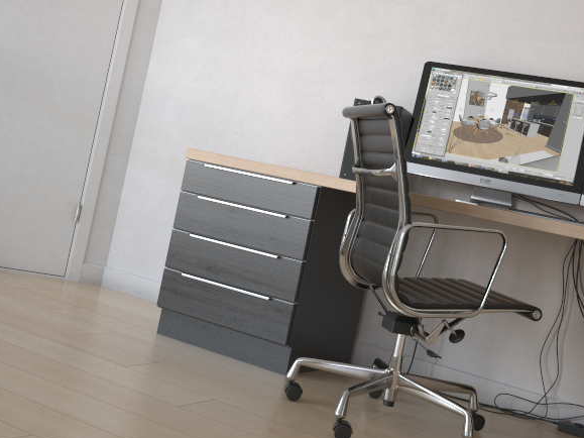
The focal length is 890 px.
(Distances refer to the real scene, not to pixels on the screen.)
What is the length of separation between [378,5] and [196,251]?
1335 millimetres

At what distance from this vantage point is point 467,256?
11.7 feet

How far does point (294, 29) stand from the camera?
13.4 feet

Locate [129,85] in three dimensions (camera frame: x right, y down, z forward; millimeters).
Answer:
(-807, -669, 4509)

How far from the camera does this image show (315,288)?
3391mm

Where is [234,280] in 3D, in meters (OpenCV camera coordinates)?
(-0.21, 0.23, 3.43)

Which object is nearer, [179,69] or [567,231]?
[567,231]

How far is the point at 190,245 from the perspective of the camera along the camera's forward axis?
356 cm

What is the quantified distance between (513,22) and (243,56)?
52.1 inches

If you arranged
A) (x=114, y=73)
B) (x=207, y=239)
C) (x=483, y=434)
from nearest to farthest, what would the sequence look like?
1. (x=483, y=434)
2. (x=207, y=239)
3. (x=114, y=73)

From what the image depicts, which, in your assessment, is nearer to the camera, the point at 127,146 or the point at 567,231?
the point at 567,231

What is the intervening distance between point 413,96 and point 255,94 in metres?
0.81

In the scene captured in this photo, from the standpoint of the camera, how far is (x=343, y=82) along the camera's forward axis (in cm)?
392

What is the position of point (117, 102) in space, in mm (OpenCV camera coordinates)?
(-864, -581, 4502)

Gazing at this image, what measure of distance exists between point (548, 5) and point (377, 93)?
0.81m

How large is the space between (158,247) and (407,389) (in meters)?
1.89

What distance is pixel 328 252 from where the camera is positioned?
3423mm

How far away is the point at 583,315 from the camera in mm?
3287

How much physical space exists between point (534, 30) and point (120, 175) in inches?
85.5

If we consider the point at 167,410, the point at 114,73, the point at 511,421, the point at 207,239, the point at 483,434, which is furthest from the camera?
the point at 114,73

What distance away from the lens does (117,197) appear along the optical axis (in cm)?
455

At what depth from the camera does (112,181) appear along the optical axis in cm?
453

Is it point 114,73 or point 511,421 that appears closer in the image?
point 511,421
